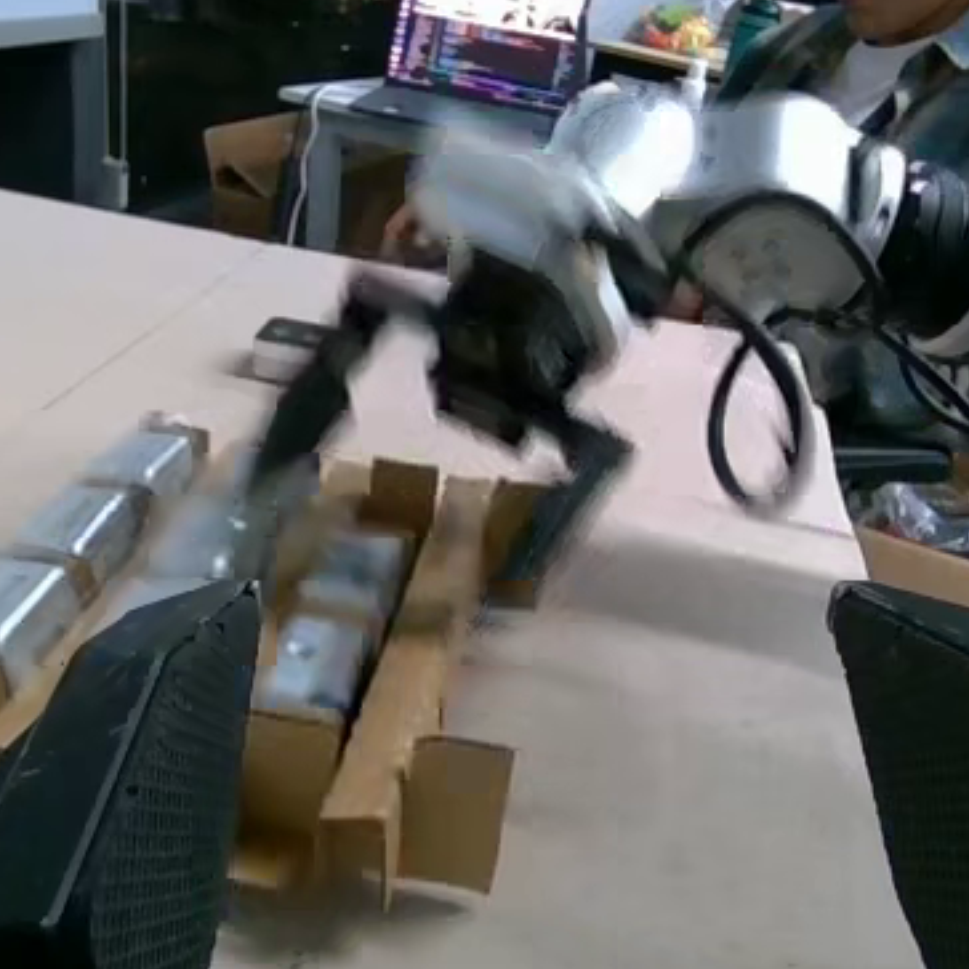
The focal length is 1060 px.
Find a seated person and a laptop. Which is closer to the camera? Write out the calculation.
Seated person: at (930, 35), depth ≈ 91.8 cm
Laptop: at (485, 35), depth ≈ 164.7 cm
Depths: 91.8 < 164.7
Closer to the camera: seated person
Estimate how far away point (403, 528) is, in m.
0.370
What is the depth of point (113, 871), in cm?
6.3
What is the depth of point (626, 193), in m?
0.322
